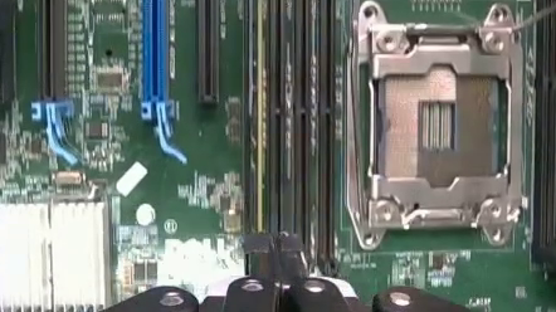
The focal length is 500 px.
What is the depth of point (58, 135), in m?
0.187
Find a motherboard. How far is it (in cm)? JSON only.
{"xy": [177, 24], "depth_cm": 20.3}
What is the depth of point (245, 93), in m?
0.204
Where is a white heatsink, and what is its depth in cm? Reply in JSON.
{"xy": [20, 291], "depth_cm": 19.3}
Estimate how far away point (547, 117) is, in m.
0.210
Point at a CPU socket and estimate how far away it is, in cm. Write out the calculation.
Pixel: (443, 118)
Endpoints: (434, 25), (434, 227)
Size in the image = 227 − 25 = 202 px
Actual size ≈ 8.4 cm
Depth = focal length × actual size / size in the image = 500 × 8.4 / 202 = 20.8 cm
